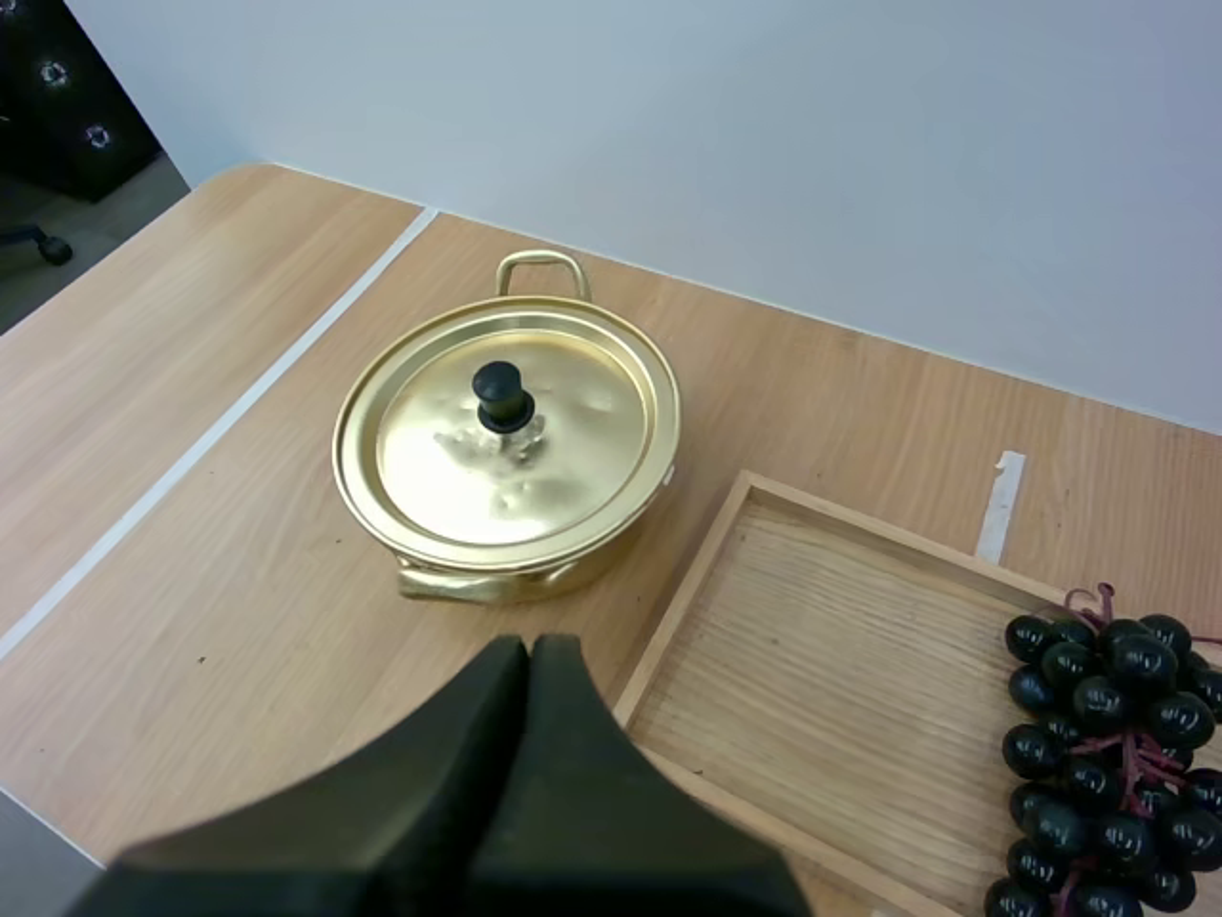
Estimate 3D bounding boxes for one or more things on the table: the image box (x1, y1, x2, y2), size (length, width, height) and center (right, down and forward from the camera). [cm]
- gold metal pot: [332, 250, 680, 604], [16.8, 16.4, 9.8], [-4.8, -0.5, 38.1] cm

